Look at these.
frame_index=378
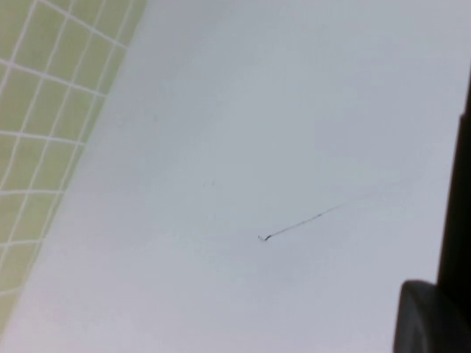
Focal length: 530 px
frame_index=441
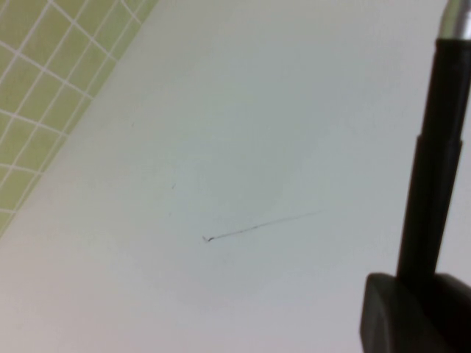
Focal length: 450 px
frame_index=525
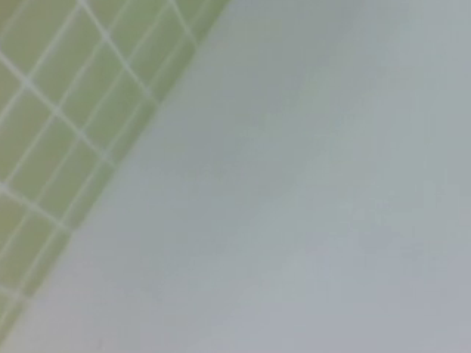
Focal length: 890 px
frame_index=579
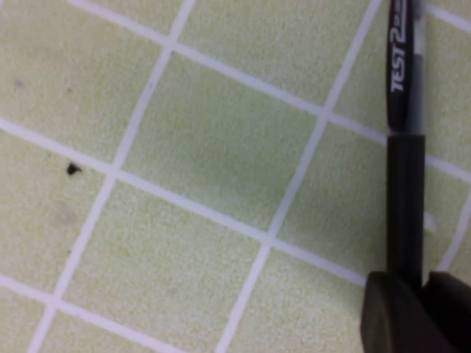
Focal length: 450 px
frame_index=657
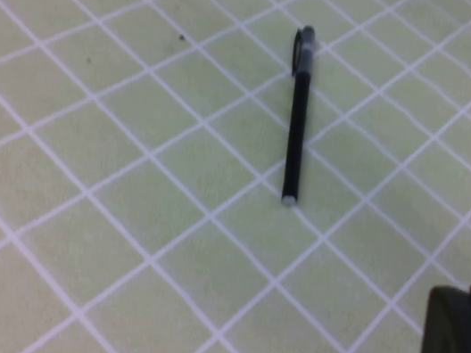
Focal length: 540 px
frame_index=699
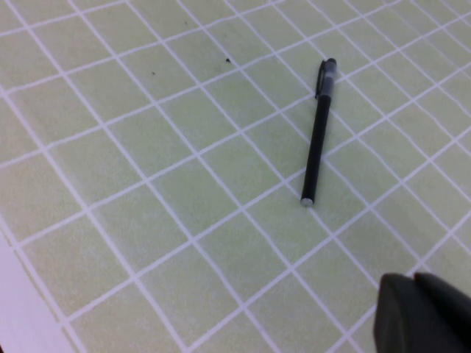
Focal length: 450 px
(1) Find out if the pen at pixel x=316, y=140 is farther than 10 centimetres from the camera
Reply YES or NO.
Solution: YES.
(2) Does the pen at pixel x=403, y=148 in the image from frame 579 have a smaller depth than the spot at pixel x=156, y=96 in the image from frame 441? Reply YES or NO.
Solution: YES.
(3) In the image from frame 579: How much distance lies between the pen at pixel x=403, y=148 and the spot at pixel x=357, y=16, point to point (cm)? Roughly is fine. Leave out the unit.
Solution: 4
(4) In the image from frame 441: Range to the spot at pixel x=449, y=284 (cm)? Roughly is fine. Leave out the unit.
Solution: 11
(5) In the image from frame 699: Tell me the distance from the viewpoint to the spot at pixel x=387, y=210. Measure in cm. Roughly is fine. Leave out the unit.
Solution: 33
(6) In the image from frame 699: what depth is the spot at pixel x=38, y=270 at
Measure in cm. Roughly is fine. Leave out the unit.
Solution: 23
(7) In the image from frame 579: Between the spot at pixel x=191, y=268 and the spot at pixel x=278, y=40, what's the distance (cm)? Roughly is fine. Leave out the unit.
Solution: 7
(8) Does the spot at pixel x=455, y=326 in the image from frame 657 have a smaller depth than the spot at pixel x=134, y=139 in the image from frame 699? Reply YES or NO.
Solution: YES.
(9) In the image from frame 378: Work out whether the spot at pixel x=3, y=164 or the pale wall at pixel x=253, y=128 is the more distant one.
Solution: pale wall at pixel x=253, y=128
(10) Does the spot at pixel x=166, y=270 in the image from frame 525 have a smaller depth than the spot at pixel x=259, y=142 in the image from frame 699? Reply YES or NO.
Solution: NO.
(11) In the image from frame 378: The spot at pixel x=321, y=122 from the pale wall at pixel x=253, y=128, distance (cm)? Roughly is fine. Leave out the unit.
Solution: 6
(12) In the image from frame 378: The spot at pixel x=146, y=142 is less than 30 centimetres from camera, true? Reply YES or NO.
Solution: NO.
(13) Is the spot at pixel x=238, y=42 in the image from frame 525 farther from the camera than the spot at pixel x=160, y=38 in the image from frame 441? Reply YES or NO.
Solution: YES.
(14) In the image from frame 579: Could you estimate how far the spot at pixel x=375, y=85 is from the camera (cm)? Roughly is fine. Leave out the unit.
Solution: 13
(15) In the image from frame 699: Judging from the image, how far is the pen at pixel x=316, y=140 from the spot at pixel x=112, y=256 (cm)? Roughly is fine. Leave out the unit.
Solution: 17
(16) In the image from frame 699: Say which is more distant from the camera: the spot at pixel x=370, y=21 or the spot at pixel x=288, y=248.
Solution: spot at pixel x=370, y=21
